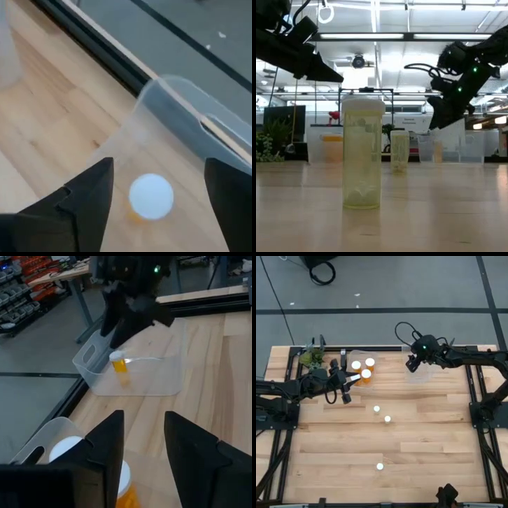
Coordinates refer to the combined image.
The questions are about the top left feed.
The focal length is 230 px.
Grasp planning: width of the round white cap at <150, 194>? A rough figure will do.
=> 1 in
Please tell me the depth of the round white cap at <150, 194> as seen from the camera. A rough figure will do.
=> 5 in
